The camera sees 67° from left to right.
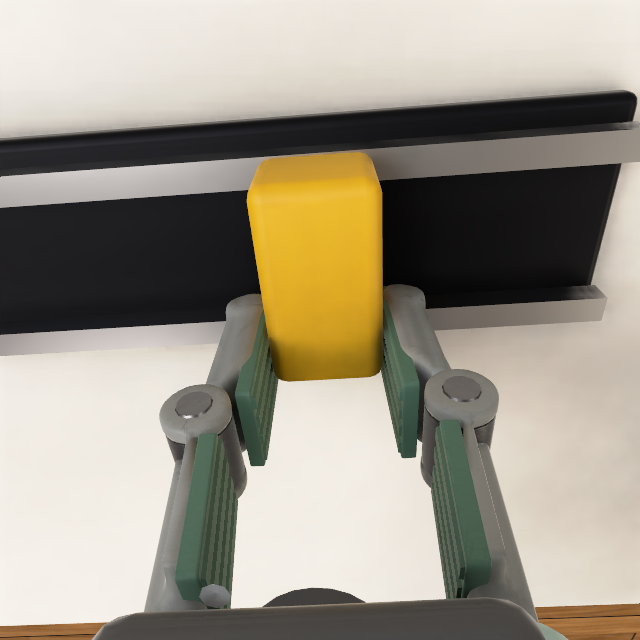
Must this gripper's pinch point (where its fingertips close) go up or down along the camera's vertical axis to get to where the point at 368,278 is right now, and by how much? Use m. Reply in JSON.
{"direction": "up", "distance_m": 0.019}

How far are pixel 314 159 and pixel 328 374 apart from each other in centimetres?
5.5

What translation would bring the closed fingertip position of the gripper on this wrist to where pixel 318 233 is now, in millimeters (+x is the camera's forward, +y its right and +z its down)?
(-28, -2, -28)

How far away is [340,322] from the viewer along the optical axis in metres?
0.120

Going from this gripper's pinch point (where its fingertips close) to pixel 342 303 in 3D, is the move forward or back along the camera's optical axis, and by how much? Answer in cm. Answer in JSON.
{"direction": "back", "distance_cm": 1.9}

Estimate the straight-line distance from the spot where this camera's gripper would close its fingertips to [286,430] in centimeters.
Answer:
7.2

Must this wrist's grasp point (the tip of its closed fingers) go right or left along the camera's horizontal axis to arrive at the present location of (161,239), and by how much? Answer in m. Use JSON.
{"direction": "left", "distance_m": 0.049}

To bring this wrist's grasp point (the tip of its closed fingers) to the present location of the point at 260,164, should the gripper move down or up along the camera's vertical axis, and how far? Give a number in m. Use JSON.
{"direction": "up", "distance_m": 0.048}

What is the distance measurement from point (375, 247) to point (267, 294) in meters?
0.028

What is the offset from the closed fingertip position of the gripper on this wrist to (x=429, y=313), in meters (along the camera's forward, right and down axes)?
(0.011, 0.031, -0.011)

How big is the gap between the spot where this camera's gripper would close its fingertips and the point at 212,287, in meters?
0.044

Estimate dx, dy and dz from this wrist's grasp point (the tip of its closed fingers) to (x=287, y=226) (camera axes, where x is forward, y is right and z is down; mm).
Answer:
(-29, -9, -30)

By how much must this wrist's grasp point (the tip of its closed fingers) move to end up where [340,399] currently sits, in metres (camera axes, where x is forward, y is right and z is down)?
(0.051, 0.006, 0.021)

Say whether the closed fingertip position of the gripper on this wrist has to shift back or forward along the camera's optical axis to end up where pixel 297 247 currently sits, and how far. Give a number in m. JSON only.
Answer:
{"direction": "back", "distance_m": 0.026}

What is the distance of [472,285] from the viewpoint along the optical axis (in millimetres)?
151

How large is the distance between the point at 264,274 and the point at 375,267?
26 millimetres

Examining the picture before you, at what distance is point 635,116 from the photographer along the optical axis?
13.2 centimetres

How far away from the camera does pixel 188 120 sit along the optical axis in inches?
5.23

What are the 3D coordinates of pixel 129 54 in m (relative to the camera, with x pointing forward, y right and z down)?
(0.124, -0.049, -0.068)

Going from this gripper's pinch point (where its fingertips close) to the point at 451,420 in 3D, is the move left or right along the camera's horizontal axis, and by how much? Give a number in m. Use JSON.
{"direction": "right", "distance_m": 0.023}
